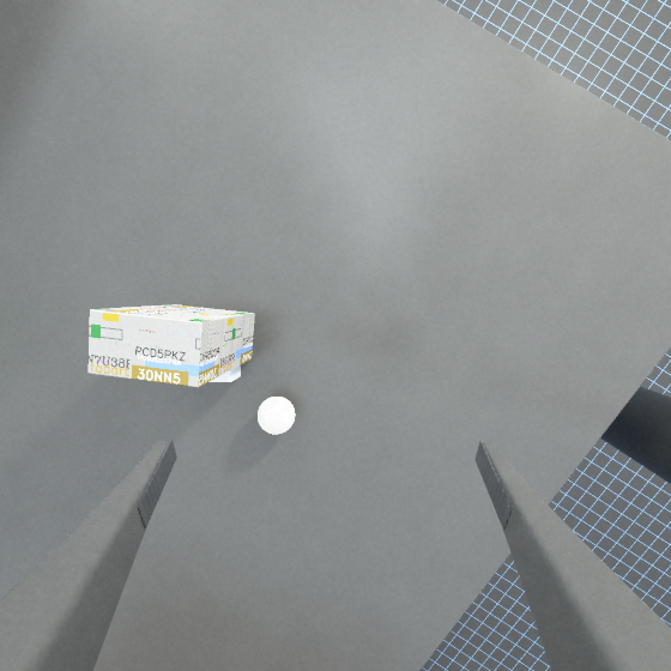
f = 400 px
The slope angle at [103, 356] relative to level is 0°.
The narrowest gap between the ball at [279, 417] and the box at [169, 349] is 1.8 inches.
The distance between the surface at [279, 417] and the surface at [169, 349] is 5.6 inches.
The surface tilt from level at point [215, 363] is 90°.
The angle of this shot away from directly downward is 8°.
